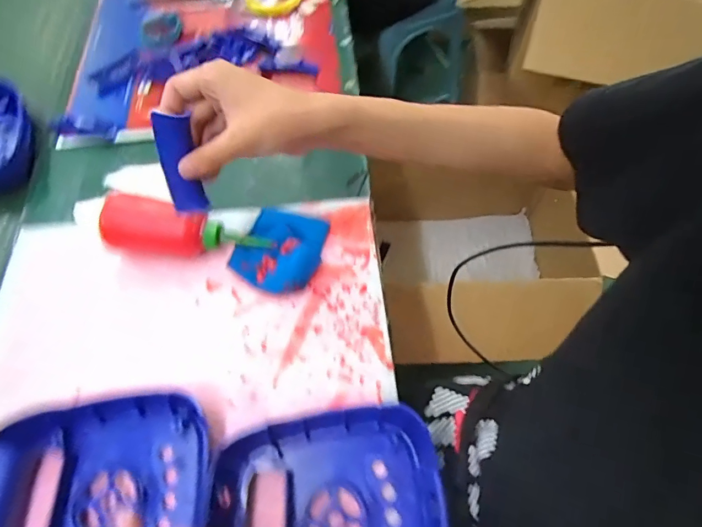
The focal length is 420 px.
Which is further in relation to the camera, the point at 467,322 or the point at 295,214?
the point at 467,322

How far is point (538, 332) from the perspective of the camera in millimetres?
883

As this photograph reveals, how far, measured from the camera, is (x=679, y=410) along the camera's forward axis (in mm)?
319

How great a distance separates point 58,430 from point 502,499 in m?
0.401

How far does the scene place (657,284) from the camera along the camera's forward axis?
0.318 m

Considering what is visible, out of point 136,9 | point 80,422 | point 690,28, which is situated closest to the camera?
point 80,422

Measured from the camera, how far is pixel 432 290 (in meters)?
0.990

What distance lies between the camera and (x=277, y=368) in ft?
1.334

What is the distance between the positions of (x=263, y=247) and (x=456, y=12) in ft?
3.242

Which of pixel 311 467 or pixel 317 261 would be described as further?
pixel 317 261

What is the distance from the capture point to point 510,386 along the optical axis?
486 mm

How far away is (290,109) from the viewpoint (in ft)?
1.041

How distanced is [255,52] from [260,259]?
338mm

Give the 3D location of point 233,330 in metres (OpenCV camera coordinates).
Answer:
(-0.118, 0.067, 0.426)

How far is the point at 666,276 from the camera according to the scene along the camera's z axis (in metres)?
0.314

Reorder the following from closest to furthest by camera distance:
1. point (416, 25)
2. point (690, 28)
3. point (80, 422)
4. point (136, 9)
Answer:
point (80, 422), point (136, 9), point (690, 28), point (416, 25)

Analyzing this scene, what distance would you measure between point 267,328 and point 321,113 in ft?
0.708

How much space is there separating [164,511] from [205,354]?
0.434 ft

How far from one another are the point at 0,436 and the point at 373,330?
0.326 m

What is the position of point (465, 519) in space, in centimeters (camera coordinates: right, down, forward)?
(10.6, 23.7, 39.3)

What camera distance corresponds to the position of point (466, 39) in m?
1.396

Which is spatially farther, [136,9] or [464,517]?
[136,9]

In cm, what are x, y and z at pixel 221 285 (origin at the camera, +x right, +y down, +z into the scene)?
(-13.6, 2.3, 44.5)
